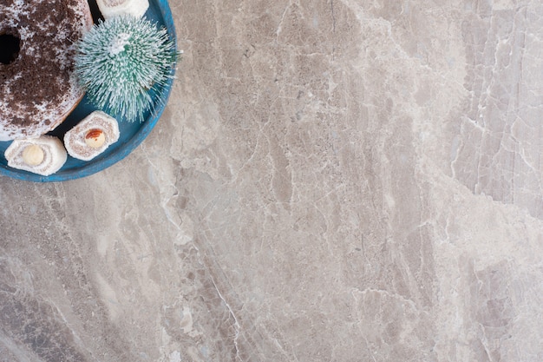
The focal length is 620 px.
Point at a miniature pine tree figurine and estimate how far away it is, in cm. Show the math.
Position in the image: (125, 65)
Opposite edges: (105, 109), (146, 19)
Size in the image = √((146 − 105)² + (109 − 19)²) = 99 px
Actual size ≈ 5.1 cm
Distance = focal length × actual size / size in the image = 620 × 5.1 / 99 = 31.9 cm
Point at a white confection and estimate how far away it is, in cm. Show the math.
Position in the image: (49, 154)
Opposite edges: (4, 154), (67, 155)
Size in the image = √((67 − 4)² + (155 − 154)²) = 63 px
Actual size ≈ 3.5 cm
Distance = focal length × actual size / size in the image = 620 × 3.5 / 63 = 34.4 cm
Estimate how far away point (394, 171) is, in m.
0.404
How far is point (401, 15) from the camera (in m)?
0.396
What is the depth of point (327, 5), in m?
0.393
